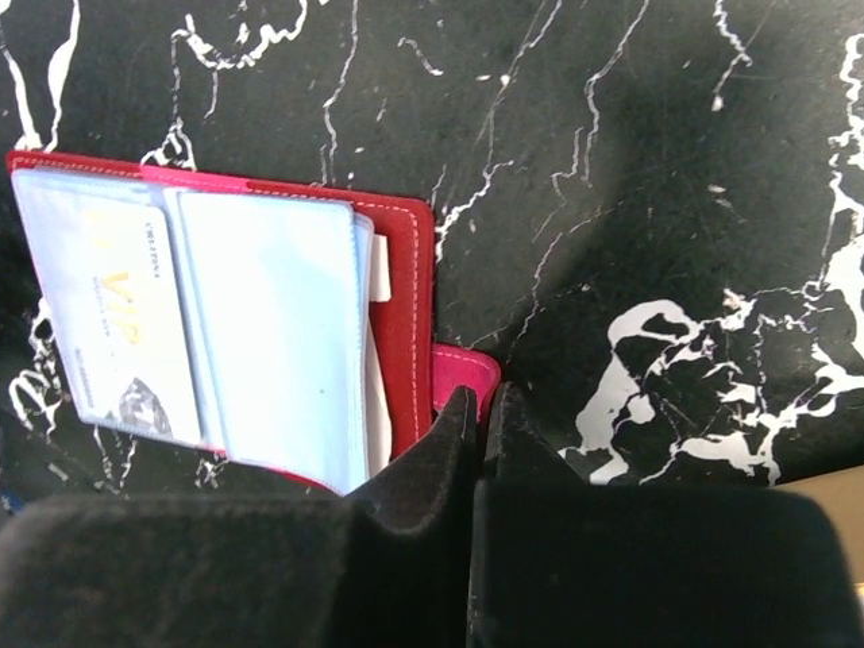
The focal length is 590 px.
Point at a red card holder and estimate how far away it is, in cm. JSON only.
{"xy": [400, 215], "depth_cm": 15.4}
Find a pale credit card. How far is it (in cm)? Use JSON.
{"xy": [93, 222], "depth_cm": 18.3}
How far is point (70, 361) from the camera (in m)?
0.214
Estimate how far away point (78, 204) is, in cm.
18.2
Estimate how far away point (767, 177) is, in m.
0.124
